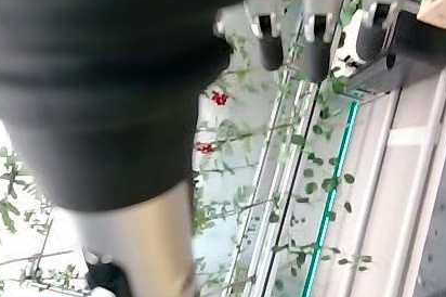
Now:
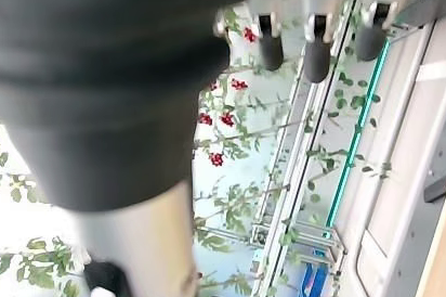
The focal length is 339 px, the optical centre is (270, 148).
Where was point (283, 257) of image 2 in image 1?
out of view
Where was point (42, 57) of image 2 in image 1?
on the gripper
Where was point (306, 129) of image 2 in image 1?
[272, 218]
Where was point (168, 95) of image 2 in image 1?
on the gripper
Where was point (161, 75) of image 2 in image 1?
on the gripper
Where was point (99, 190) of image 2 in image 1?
on the gripper
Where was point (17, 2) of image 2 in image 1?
on the gripper
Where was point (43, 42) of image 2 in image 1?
on the gripper
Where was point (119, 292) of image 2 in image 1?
on the gripper
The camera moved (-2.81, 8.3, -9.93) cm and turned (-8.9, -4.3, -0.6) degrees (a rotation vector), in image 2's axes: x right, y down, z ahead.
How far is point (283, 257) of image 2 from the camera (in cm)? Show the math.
Same point in image 1: out of view, so can't triangulate
Depth ~ 86.1 cm
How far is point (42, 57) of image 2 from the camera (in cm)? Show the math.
Same point in image 1: it moves with the camera, so can't triangulate
Depth ~ 6.1 cm
